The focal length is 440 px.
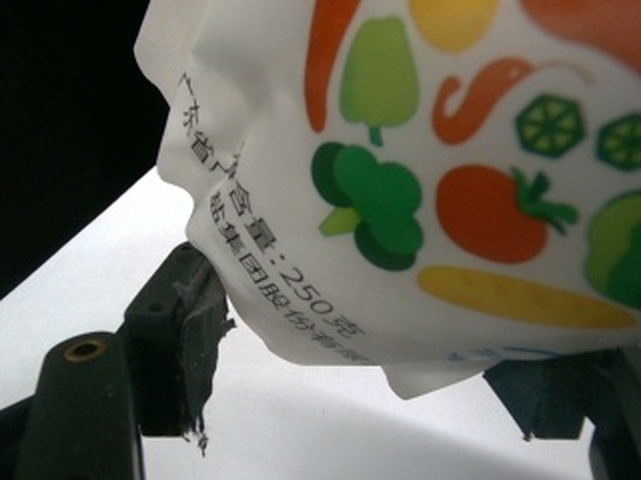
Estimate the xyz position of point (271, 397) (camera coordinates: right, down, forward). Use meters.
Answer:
(-0.021, 0.066, 0.183)

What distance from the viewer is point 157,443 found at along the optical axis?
0.614 ft

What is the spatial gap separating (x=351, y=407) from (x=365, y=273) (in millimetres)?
117

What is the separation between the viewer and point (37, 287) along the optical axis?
1.141 ft

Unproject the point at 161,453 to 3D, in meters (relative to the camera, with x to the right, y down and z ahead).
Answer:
(-0.068, 0.091, 0.182)

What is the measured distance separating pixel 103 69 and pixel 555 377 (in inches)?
45.83

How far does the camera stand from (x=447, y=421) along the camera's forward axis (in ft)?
0.489

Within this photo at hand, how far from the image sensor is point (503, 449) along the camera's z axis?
136 mm

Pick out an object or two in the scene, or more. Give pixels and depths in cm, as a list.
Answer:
- soft white pouch [483, 151]: 4.6 cm

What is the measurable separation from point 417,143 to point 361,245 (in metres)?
0.018

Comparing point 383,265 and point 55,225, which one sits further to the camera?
point 55,225

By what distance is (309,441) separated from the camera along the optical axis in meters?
0.162

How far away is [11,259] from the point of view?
2.961ft

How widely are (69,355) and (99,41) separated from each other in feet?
3.740

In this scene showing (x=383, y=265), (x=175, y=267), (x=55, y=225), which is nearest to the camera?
(x=383, y=265)

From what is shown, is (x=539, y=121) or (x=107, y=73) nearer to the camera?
(x=539, y=121)

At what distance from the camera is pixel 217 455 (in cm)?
17.2

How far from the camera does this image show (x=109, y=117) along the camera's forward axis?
103.6cm
